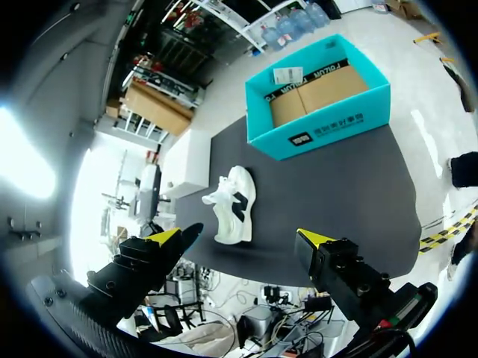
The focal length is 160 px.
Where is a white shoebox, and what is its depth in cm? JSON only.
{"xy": [184, 175], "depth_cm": 70.2}
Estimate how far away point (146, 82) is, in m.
2.486
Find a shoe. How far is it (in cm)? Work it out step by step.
Location: (233, 199)
Edges: (223, 176), (243, 240)
Size in the image = √((243 - 223)² + (240 - 176)²) = 67 px
Real size ≈ 24.1 cm
Distance = focal length × real size / size in the image = 160 × 24.1 / 67 = 57.6 cm
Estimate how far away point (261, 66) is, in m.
2.061
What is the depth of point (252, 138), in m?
0.441
